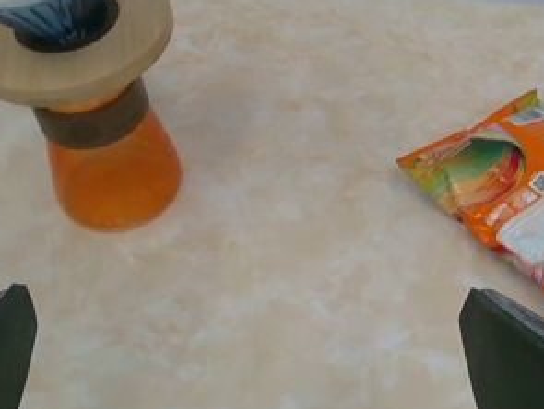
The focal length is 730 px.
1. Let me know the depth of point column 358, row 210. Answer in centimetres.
48.8 centimetres.
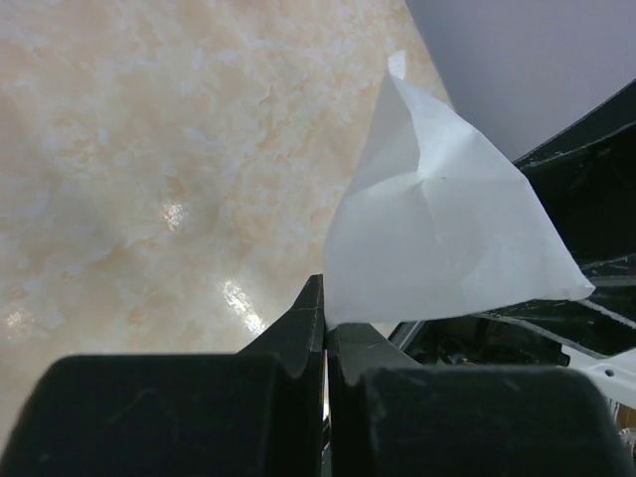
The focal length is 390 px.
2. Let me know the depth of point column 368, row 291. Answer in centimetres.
11.0 centimetres.
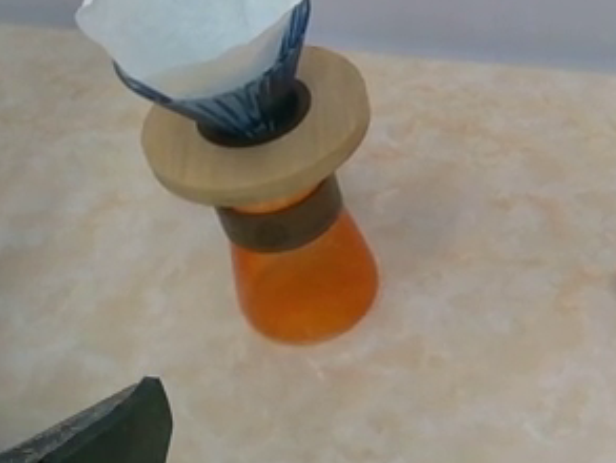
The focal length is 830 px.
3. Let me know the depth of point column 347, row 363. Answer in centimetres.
49.0 centimetres.
